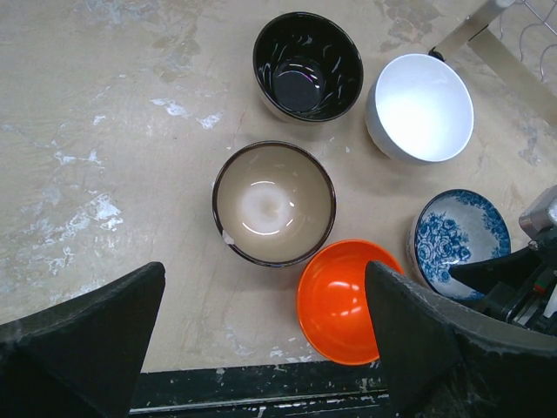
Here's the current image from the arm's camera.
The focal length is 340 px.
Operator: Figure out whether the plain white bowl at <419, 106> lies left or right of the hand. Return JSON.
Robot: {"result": "right"}
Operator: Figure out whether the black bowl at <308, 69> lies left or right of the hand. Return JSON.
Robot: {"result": "right"}
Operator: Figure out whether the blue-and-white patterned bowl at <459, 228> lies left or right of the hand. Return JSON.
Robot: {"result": "right"}
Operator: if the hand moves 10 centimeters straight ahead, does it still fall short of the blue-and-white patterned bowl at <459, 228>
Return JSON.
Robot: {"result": true}
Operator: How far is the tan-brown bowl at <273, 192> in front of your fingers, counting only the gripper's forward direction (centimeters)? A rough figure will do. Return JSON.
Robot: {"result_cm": 17}
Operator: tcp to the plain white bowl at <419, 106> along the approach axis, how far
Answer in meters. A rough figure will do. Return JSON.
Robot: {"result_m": 0.27}
